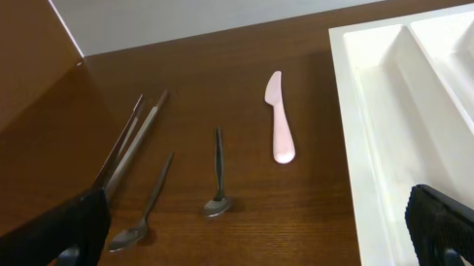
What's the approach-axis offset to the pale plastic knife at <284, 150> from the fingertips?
18.9 cm

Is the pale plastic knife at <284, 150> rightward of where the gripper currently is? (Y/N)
Y

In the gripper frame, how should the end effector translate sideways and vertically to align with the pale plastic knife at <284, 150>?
2.4 cm to the right; 12.1 cm down

